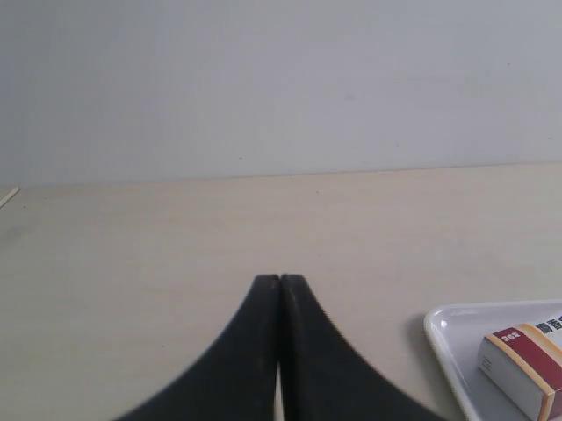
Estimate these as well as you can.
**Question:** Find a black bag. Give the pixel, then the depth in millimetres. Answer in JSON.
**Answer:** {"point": null, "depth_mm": null}

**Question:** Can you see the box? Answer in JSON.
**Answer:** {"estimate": true}

